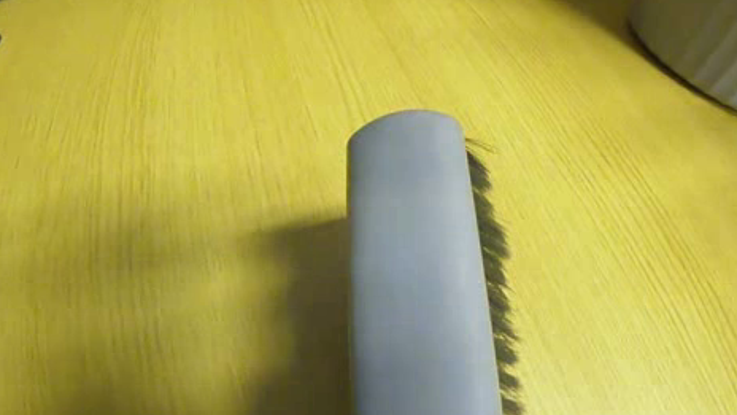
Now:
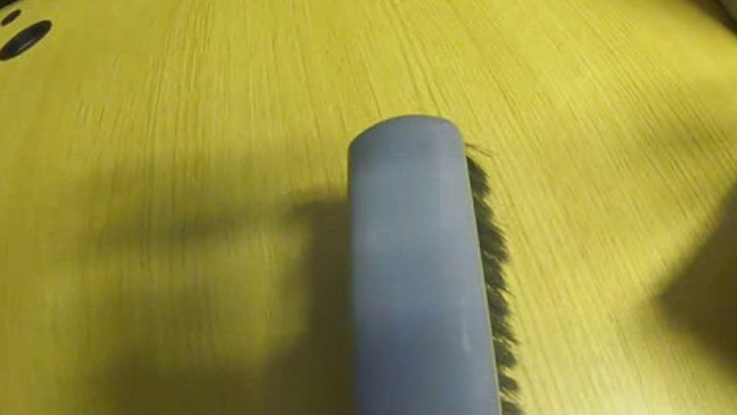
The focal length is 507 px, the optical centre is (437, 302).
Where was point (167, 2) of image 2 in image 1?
[115, 21]
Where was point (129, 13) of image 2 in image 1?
[77, 32]
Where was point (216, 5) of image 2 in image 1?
[163, 26]
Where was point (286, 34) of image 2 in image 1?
[230, 54]
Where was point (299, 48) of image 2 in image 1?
[242, 68]
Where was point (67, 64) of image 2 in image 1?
[15, 78]
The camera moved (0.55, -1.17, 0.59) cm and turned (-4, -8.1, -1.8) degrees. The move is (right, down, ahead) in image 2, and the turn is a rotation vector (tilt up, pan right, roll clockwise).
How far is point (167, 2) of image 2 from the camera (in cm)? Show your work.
Same point in image 1: (115, 21)
Lens distortion: too large to triangulate
Depth ~ 27.2 cm
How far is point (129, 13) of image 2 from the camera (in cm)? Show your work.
Same point in image 1: (77, 32)
Lens distortion: too large to triangulate
Depth ~ 27.1 cm
